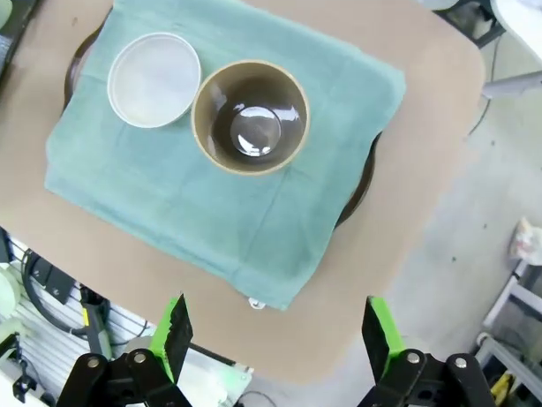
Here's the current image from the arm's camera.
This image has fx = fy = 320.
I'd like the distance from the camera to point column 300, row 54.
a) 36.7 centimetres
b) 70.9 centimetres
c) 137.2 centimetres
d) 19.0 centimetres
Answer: a
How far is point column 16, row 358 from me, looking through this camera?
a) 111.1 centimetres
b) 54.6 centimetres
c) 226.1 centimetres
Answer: b
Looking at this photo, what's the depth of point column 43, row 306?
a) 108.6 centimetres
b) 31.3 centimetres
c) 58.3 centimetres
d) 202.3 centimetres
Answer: c
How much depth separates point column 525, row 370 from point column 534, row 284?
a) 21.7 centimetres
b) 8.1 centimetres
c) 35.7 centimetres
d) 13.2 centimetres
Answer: c
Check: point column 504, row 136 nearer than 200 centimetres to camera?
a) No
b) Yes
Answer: b
